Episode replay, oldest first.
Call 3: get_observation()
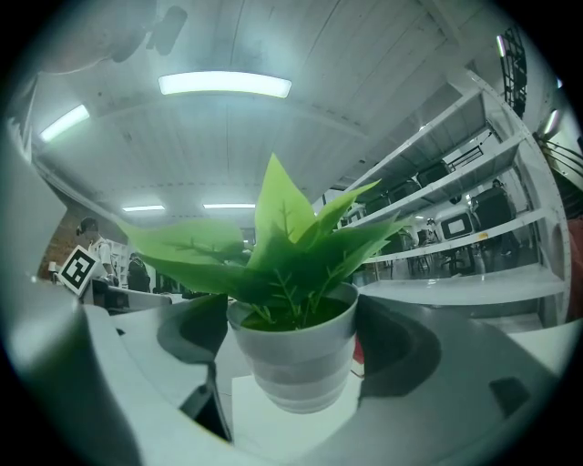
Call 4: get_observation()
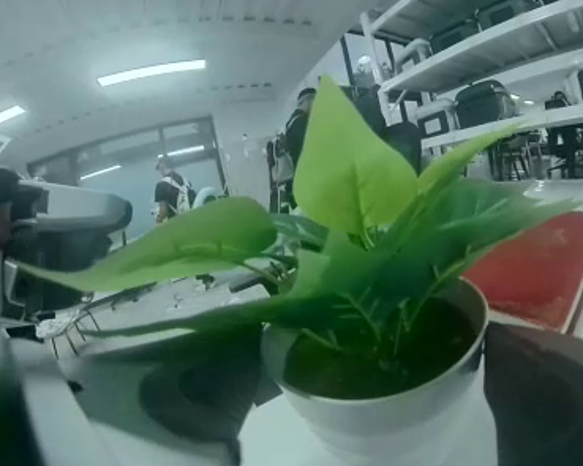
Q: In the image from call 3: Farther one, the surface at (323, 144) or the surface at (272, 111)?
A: surface at (323, 144)
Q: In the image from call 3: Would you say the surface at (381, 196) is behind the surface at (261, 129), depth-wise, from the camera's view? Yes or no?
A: No.
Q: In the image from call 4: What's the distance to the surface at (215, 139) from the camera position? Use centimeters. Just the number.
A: 409
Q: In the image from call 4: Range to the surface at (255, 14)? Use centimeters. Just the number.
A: 204
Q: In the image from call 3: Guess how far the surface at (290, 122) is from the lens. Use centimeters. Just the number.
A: 156
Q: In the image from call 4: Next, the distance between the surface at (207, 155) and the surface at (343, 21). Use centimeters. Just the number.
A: 301
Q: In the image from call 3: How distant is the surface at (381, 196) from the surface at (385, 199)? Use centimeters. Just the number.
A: 6
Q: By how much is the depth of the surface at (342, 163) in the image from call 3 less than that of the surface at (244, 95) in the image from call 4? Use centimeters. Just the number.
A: 157
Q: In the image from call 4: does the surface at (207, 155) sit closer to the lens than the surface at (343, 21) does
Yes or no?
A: No.
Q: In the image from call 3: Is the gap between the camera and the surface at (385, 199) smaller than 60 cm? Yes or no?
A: No.
